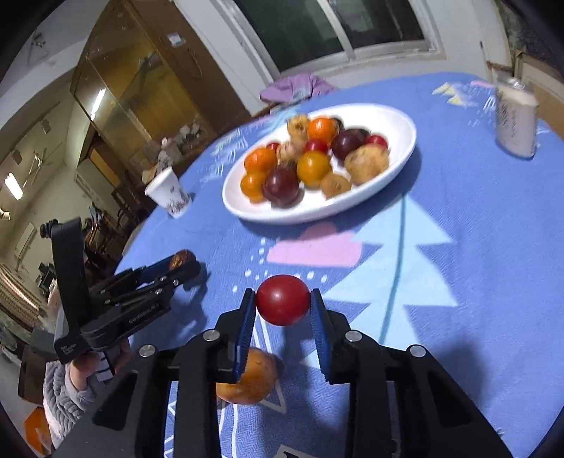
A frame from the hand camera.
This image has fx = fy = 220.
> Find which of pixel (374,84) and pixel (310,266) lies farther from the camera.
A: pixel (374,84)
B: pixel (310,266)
A
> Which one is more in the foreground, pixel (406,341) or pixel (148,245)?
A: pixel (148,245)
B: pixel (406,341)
B
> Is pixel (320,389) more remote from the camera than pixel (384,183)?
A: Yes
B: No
B
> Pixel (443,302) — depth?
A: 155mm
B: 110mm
B
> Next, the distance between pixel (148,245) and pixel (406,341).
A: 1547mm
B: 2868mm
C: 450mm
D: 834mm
C
